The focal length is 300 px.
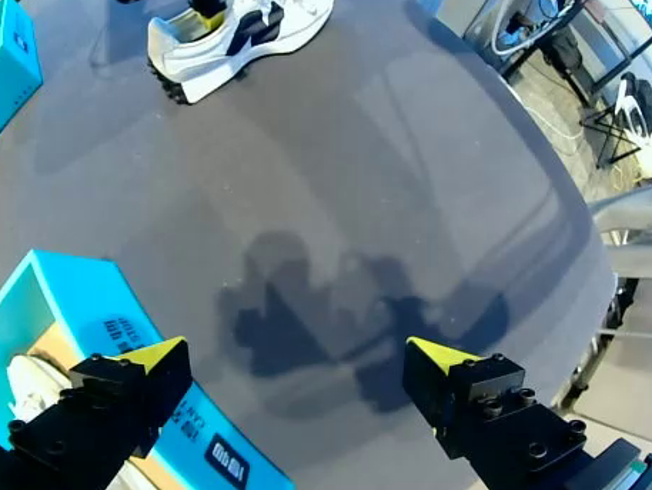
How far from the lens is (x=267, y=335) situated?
0.318 meters

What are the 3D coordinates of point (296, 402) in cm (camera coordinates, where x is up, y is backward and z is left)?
(-18.1, -31.4, 3.1)

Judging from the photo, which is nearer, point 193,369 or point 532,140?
point 193,369

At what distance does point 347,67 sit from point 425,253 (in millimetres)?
269

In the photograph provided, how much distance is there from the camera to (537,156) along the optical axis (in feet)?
1.285

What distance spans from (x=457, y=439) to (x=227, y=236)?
0.304 m

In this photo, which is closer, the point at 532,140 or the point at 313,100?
the point at 313,100

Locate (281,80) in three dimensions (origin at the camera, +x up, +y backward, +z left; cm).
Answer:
(21.6, -35.4, 5.5)

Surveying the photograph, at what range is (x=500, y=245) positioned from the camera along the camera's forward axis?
36.5cm

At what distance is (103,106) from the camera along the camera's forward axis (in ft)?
1.049

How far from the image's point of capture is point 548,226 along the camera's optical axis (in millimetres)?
380

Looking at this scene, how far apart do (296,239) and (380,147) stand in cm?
15.4

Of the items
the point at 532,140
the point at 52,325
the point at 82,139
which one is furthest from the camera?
the point at 532,140

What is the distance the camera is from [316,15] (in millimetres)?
335

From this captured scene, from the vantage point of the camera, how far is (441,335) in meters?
0.342

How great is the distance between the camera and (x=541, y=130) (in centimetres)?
40.0

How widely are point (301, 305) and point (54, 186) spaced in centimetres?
39.3

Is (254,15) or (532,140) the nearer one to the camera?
(254,15)

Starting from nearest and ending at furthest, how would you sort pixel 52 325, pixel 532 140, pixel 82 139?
pixel 52 325
pixel 82 139
pixel 532 140

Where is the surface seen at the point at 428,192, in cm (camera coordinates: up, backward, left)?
(6.4, -35.9, -12.9)

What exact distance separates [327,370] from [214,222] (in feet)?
0.694

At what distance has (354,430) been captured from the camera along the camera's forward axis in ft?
1.041

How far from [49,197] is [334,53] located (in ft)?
1.545
